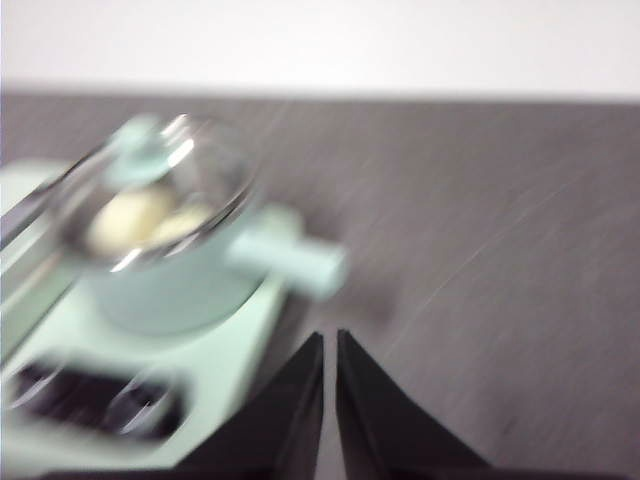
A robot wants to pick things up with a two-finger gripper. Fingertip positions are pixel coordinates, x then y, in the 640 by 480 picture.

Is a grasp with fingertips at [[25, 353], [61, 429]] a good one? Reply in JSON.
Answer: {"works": true}

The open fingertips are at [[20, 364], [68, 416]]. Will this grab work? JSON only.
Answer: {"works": true}

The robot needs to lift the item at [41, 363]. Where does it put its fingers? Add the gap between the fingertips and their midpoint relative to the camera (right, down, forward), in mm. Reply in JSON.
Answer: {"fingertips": [[38, 352], [48, 428]], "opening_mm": 70, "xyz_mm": [-201, 105, 318]}

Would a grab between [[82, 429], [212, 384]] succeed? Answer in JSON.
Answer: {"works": true}

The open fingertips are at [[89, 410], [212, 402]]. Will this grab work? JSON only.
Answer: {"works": true}

